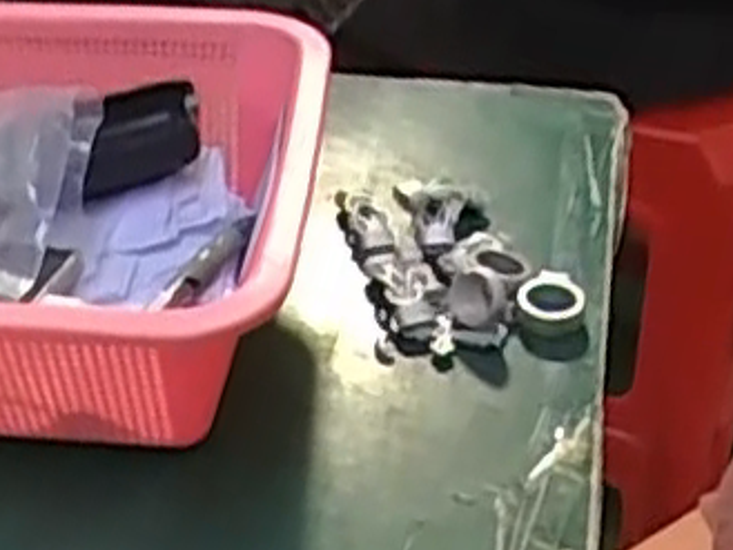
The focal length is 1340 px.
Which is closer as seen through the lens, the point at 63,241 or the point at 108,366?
the point at 108,366

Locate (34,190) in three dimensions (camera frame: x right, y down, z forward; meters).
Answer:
(-0.126, -0.033, 0.499)

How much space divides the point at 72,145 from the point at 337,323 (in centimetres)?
19.0

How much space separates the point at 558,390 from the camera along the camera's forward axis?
50.7 cm

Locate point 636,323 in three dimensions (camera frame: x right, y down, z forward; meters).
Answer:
(0.244, 0.046, 1.266)

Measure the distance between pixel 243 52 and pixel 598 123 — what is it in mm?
194

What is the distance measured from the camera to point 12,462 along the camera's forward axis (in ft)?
1.51

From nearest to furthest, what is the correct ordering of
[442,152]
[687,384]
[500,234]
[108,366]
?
1. [108,366]
2. [500,234]
3. [442,152]
4. [687,384]

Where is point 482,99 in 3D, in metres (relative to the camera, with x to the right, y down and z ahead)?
(0.058, -0.090, 0.702)

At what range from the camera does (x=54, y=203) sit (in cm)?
49.7

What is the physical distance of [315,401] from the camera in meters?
0.49

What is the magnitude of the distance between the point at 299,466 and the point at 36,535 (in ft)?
0.31

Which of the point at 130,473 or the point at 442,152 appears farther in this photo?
the point at 442,152

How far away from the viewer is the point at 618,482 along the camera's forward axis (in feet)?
4.49

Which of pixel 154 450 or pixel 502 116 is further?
pixel 502 116

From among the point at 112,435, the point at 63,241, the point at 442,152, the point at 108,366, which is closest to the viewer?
the point at 108,366

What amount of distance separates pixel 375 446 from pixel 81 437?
10.4 centimetres

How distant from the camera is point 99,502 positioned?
1.467 ft

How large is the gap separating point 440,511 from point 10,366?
0.493 feet

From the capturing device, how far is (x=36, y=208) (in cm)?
49.8

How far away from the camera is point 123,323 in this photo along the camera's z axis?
398 millimetres

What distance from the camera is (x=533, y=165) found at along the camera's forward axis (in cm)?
62.9

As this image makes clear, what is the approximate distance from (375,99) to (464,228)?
0.14m
